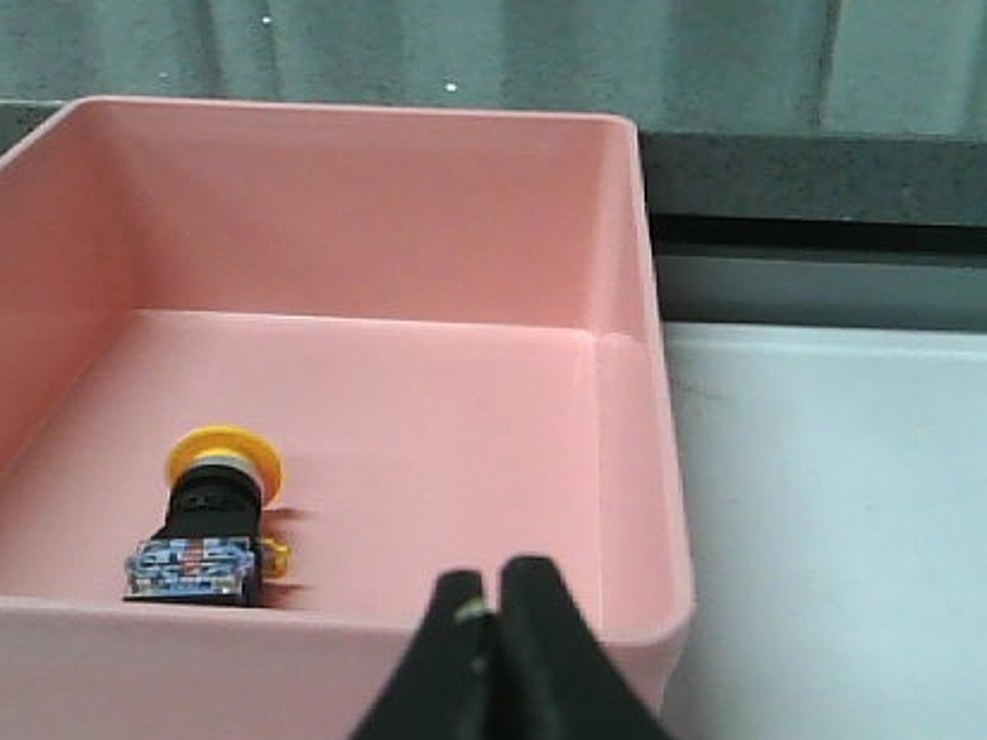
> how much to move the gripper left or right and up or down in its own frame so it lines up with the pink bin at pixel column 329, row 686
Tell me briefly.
It's 3.4 cm left and 7.7 cm down.
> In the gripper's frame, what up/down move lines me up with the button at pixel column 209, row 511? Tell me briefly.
Move the gripper 11.0 cm down.
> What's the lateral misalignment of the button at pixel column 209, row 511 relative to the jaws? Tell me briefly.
Roughly 9.0 cm left.
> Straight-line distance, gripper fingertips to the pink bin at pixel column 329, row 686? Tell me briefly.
It measures 12.8 cm.
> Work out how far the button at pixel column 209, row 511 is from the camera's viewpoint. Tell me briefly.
36.7 cm from the camera.
